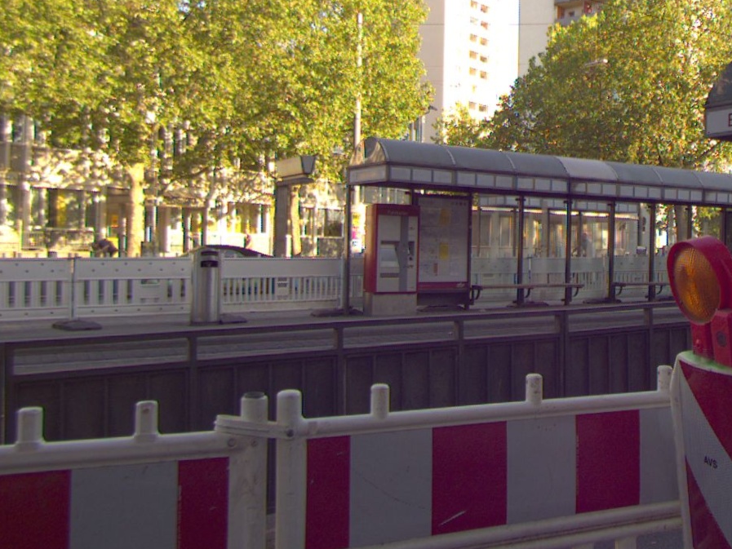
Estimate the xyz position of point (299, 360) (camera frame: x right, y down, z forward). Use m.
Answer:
(-0.75, 0.98, 10.05)

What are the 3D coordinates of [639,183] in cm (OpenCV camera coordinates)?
(572, -183, 1614)

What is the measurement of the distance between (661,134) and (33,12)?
94.5ft

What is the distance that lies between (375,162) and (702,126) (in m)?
7.20

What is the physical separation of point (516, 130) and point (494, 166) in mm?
39633

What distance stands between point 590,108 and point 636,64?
1013 cm

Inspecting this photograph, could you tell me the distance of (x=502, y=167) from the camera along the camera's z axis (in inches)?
643

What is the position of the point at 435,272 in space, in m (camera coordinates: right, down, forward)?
(1.38, -0.04, 15.88)

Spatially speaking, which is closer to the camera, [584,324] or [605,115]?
[584,324]

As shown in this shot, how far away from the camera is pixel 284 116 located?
34.6 m

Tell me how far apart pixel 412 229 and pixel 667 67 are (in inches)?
1229

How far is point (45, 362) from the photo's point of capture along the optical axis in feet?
34.0

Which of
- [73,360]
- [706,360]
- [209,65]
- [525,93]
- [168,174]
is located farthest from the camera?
[525,93]

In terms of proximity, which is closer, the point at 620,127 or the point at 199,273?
the point at 199,273

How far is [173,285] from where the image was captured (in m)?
14.1

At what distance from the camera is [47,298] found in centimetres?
1337

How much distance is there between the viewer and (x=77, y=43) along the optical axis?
1385 inches

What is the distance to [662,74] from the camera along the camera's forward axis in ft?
131

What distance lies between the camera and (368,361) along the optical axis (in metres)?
9.90

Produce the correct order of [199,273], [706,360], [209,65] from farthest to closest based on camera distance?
[209,65], [199,273], [706,360]

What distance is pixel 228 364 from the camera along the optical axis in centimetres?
988

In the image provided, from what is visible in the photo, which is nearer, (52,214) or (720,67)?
(720,67)

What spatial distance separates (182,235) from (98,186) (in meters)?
4.64
